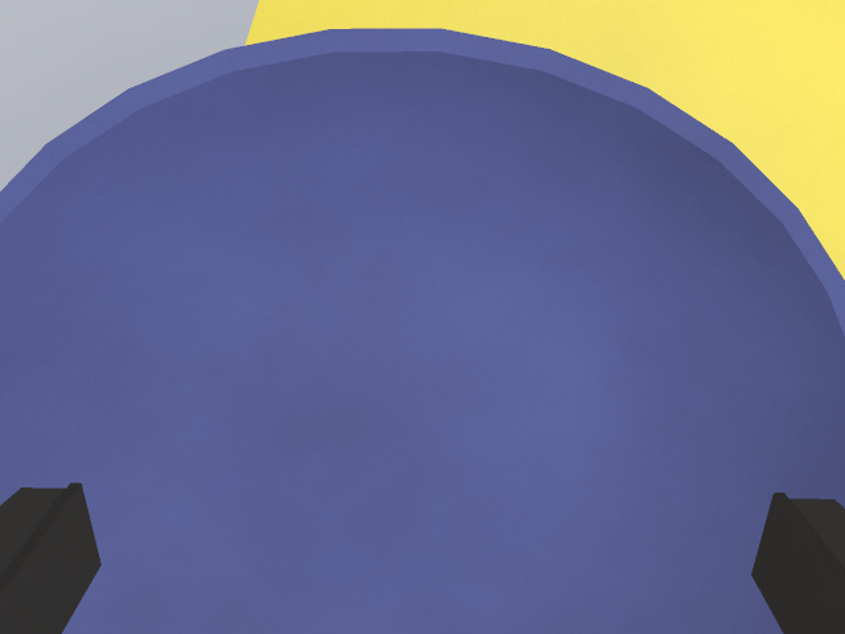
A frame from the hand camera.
[INFO] lateral move to align with pixel column 200, row 284: left 4 cm
[INFO] pixel column 497, row 519 left-right relation to gripper: right
[INFO] closer object to fingertips pixel column 205, row 102 vs the bowl at column 415, row 346: the bowl at column 415, row 346
[INFO] pixel column 497, row 519 forward offset from the jaw tips along the gripper's axis: 4 cm
[INFO] TCP advance needed to reach pixel column 200, row 284: 4 cm
